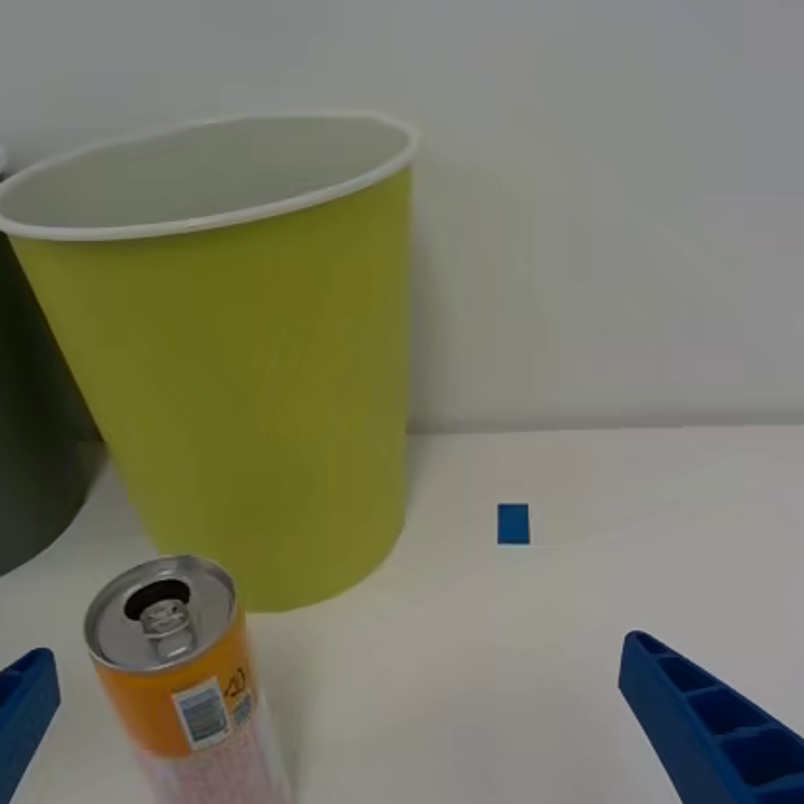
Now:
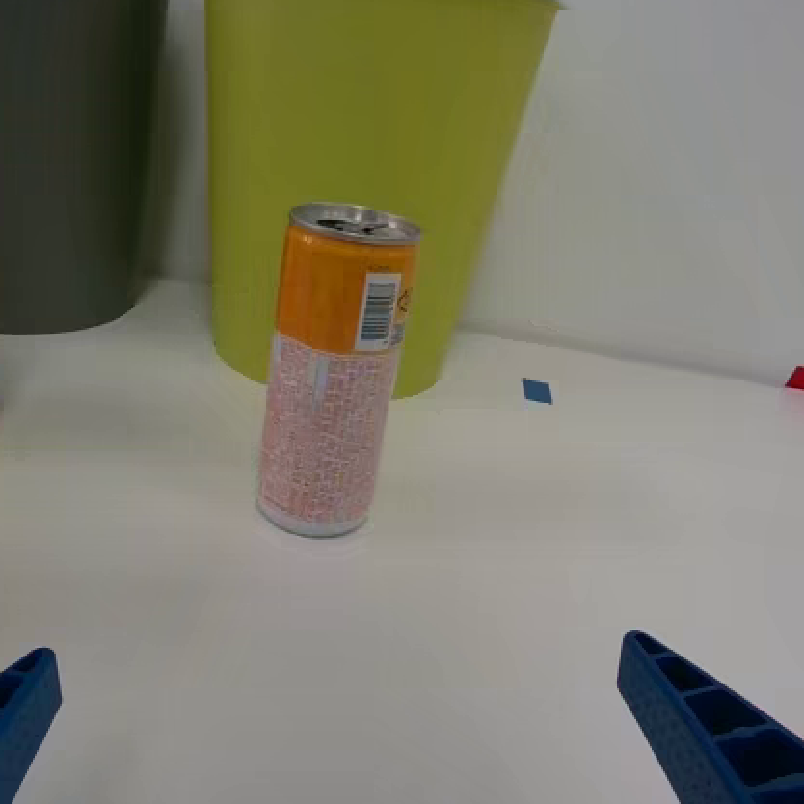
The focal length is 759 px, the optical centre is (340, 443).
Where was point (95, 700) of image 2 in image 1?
out of view
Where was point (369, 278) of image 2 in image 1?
[176, 698]
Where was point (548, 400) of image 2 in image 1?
[525, 538]
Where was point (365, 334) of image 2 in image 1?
[197, 736]
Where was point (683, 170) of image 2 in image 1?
[640, 218]
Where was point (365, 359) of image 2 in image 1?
[209, 752]
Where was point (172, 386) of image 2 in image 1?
hidden
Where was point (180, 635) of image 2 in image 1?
out of view
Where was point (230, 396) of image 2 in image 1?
hidden
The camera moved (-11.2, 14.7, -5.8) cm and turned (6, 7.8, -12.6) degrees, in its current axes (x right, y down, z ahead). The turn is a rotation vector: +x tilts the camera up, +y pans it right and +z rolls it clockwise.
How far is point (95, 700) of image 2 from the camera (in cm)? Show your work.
Same point in image 1: out of view, so can't triangulate
Estimated depth ≈ 23.7 cm
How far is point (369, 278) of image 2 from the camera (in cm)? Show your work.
Same point in image 1: (176, 698)
Lens distortion: small
Corrected for the turn = (176, 698) rotated by (-6, -7.8, 12.6) degrees = (-11, 745)
Shift in y = 745 − 278 = 467 px
Pixels from centre = 745 − 443 = 302 px
Depth = (focal length × move down − pixels from centre × move ahead) ÷ shift = (759 × 14.7 − 302 × (-5.8)) ÷ 467 = (11157.3 − (-1751.6)) ÷ 467 = 12908.9 ÷ 467 = 27.6 cm
